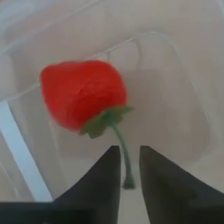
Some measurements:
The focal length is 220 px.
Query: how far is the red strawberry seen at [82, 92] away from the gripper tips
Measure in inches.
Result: 1.5
